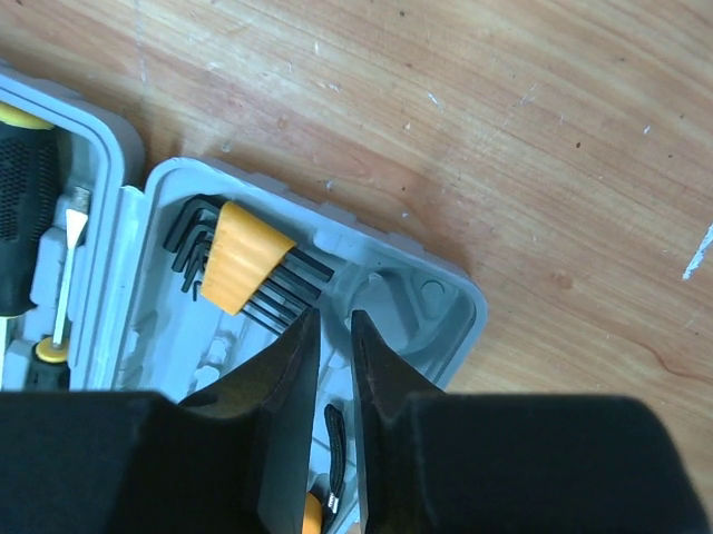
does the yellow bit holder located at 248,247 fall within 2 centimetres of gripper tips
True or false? false
